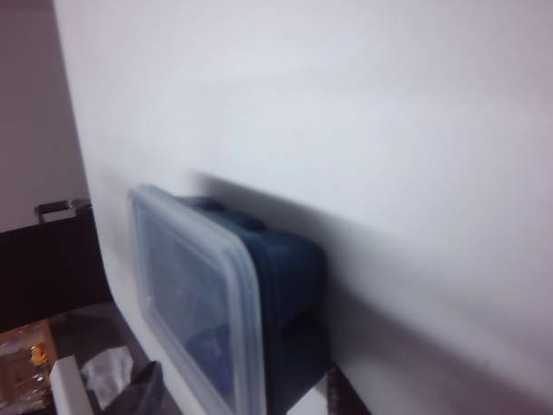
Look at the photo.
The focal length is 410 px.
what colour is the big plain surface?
White
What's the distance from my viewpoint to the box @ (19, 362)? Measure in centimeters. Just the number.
206
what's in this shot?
A blue container with a clear, pale-rimmed lid against a plain white surface, with a dark area and some clutter off to the left.
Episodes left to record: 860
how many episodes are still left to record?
860 episodes
